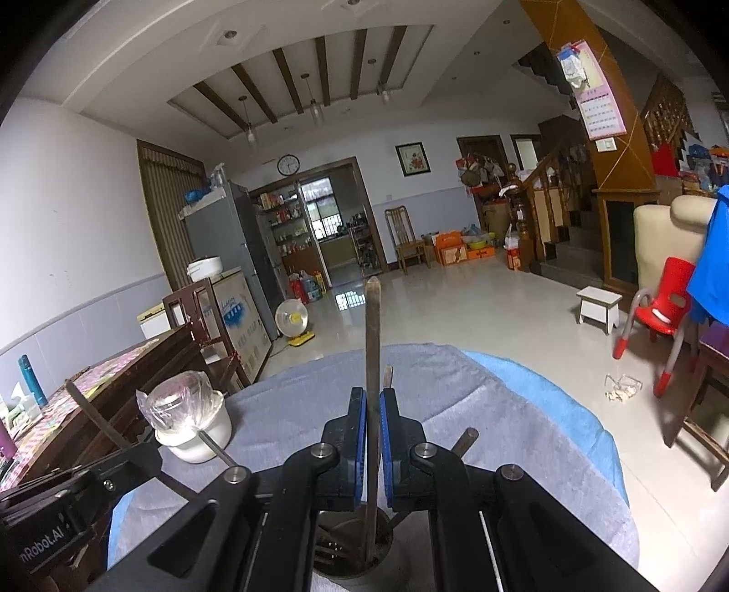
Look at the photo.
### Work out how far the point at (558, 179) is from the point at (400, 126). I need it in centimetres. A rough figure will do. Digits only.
278

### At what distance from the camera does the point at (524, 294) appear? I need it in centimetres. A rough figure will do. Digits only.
227

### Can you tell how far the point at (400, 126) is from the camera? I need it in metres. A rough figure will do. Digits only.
3.86

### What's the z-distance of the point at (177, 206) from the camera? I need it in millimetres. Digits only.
2370

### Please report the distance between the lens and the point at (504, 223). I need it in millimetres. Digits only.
3995

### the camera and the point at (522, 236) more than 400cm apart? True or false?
false

